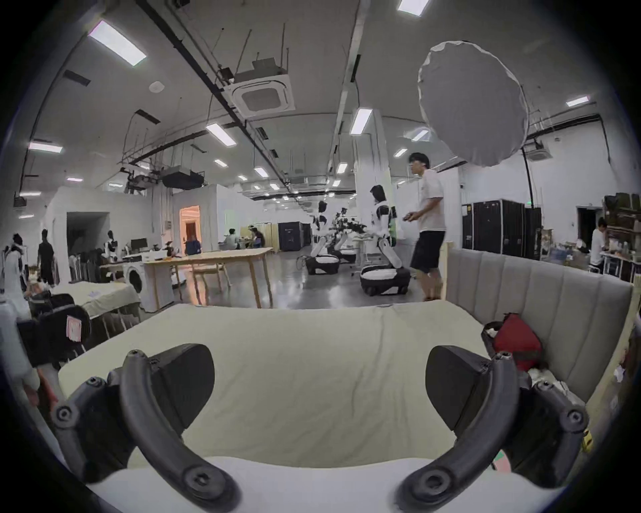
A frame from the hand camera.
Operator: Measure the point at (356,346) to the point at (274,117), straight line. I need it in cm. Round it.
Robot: Approximately 697 centimetres.
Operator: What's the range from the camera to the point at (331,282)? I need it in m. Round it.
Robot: Approximately 3.46 metres.
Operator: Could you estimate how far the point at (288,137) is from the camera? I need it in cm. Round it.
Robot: Approximately 664 centimetres.
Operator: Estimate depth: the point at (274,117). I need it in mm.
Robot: Approximately 5167 millimetres.
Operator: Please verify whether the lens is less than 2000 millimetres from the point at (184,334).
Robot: Yes.
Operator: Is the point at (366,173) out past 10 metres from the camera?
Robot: No.
